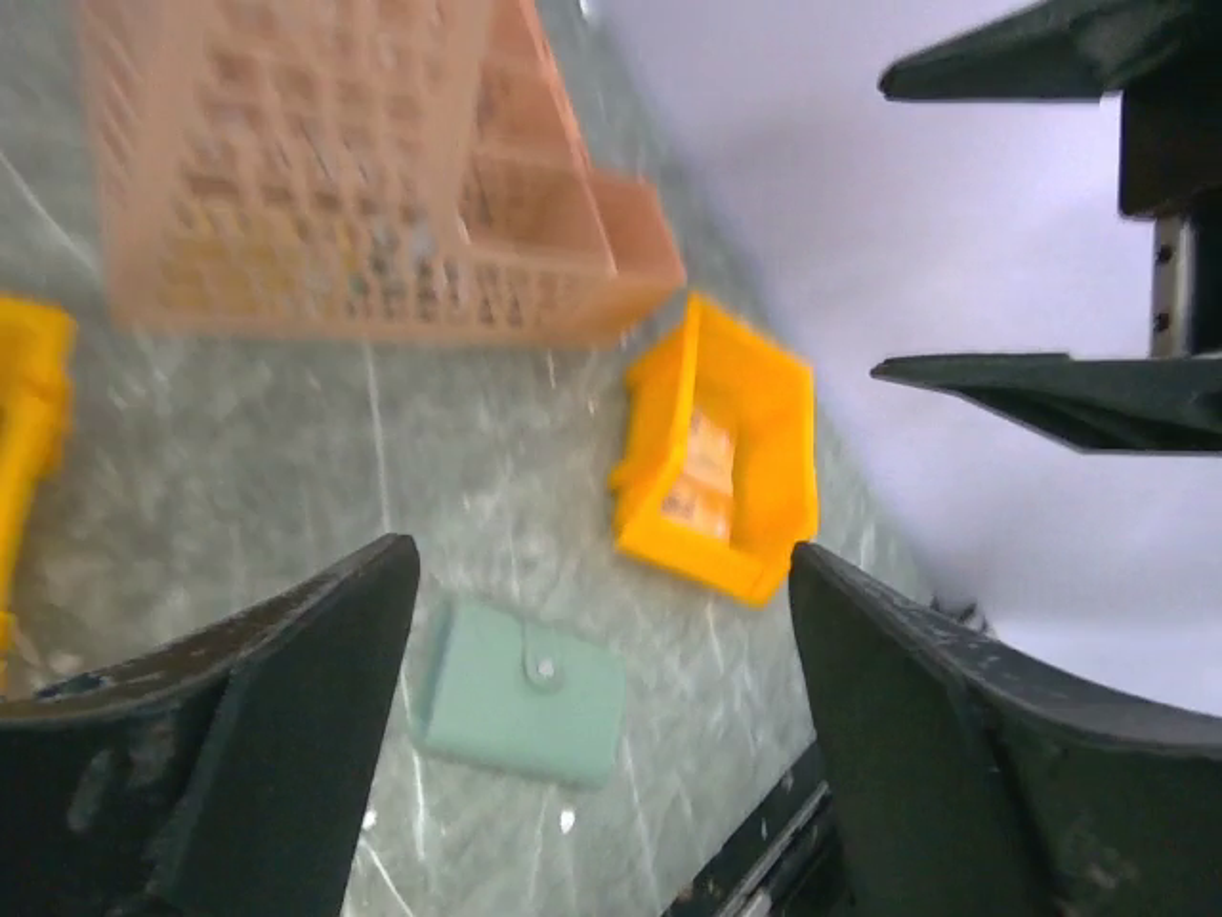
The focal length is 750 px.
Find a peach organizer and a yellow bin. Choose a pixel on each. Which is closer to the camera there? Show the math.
Peach organizer: at (325, 167), depth ≈ 30.8 cm
Yellow bin: at (715, 363), depth ≈ 55.1 cm
Compare the depths: 30.8 < 55.1
Closer: peach organizer
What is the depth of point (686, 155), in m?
0.760
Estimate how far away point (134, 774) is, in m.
0.072
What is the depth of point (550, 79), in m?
0.510
